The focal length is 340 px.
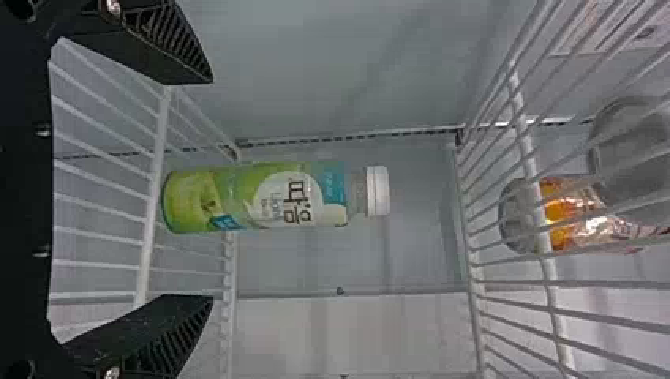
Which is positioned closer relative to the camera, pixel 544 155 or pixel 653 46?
pixel 653 46

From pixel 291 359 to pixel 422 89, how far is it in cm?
32.2

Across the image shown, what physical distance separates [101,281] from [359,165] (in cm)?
35.4

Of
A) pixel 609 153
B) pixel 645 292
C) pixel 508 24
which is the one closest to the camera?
pixel 609 153

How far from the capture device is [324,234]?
437 mm

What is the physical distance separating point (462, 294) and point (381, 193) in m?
0.199

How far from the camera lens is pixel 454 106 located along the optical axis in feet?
1.209

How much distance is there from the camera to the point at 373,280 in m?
0.418

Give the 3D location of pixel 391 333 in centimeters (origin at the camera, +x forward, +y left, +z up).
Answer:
(38.2, -5.6, -16.3)

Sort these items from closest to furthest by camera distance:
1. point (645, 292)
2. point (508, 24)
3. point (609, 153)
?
point (609, 153) → point (508, 24) → point (645, 292)

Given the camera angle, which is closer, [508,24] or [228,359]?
[508,24]

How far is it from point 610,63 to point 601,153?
7.78 inches

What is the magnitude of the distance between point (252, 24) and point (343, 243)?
27.5 centimetres

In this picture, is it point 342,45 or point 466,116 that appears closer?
point 342,45

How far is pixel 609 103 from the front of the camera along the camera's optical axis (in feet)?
0.531

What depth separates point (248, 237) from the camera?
44.1cm

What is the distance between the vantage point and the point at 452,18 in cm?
24.3

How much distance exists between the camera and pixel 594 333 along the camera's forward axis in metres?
0.359

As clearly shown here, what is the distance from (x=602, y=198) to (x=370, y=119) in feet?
0.832

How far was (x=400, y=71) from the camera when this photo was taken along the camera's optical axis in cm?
30.4

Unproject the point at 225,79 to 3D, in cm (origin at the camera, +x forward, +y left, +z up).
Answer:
(30.2, 10.2, 9.6)

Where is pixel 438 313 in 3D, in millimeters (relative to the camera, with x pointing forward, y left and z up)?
(383, -110, -141)

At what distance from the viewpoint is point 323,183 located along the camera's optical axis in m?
0.257
